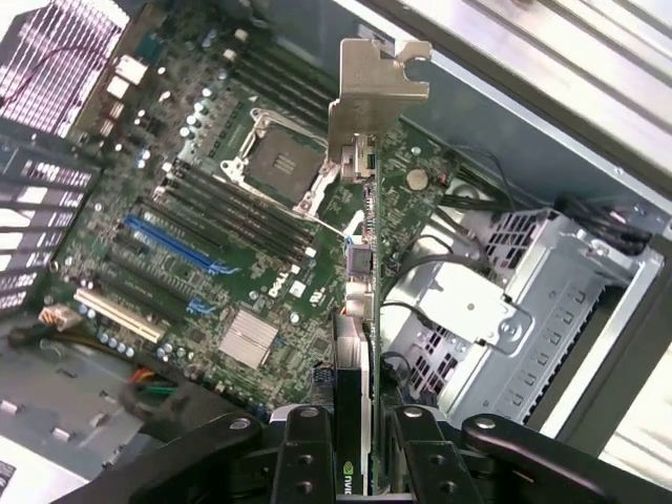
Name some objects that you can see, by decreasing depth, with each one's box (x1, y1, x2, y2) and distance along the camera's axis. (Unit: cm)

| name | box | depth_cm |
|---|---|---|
| black cable | [380, 300, 436, 330] | 40.5 |
| black cable | [439, 194, 510, 213] | 40.4 |
| green motherboard | [41, 7, 458, 408] | 38.5 |
| silver heatsink | [218, 310, 278, 370] | 38.3 |
| black cable | [46, 332, 132, 362] | 38.3 |
| black cable | [448, 145, 517, 212] | 37.3 |
| black cable | [118, 383, 159, 422] | 33.0 |
| black cable | [385, 254, 488, 296] | 33.0 |

